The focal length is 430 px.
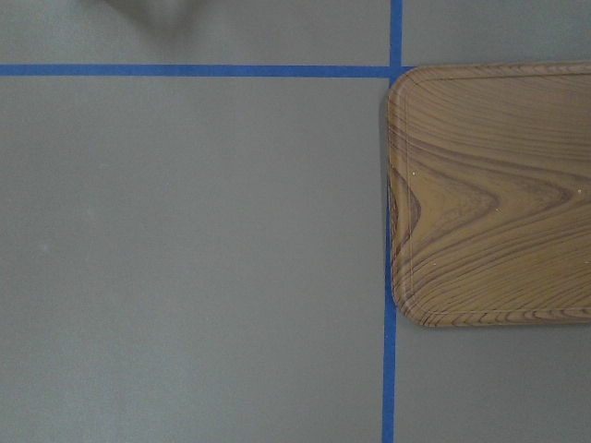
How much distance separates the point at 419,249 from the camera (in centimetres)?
35.7

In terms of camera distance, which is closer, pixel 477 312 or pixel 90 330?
pixel 477 312

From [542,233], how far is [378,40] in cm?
21.2

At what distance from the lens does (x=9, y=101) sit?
380 mm

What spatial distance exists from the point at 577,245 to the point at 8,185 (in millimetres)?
490

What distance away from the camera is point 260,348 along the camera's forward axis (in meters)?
0.373

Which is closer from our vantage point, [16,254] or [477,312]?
[477,312]

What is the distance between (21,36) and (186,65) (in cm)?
15.2

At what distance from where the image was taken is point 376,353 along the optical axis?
0.369 metres

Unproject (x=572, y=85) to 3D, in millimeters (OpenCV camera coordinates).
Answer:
(226, -114, 350)

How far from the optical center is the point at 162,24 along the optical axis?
37.5 centimetres

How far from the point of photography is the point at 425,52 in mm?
366

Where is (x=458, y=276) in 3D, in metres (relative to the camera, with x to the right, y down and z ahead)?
(0.134, 0.043, 0.355)

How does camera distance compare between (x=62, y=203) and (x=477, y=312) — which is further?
(x=62, y=203)

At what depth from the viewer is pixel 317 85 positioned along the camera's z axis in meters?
0.370

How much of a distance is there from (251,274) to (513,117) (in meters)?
0.255

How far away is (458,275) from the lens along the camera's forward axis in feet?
1.166

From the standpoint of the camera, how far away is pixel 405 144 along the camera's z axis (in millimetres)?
356

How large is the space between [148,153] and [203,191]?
0.194 feet

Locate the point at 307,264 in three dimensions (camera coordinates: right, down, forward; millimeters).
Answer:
(10, 35, 371)

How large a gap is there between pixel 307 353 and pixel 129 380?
0.159 m
